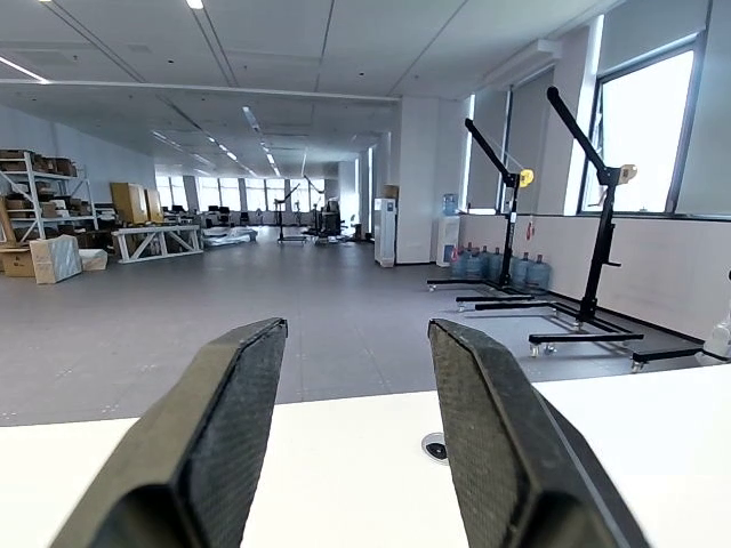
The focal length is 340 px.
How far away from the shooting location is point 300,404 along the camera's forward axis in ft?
1.692

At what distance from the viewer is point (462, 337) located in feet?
0.264

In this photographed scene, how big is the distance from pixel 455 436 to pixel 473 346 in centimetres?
2.3

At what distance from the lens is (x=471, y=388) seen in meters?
0.072

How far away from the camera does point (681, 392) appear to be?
55.8 centimetres

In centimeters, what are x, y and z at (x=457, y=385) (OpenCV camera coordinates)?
(2.1, 2.0, 8.0)

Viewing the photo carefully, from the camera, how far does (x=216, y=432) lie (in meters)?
0.060

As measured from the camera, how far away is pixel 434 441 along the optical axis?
17.32 inches

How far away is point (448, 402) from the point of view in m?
0.087

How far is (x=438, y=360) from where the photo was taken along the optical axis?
0.094m

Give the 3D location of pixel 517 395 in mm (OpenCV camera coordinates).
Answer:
(28, 18, 64)

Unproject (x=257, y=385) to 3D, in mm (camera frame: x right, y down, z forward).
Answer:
(-25, 20, 80)

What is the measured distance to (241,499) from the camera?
0.070 meters

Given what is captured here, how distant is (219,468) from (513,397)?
0.176ft

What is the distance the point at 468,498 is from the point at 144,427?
6.3cm
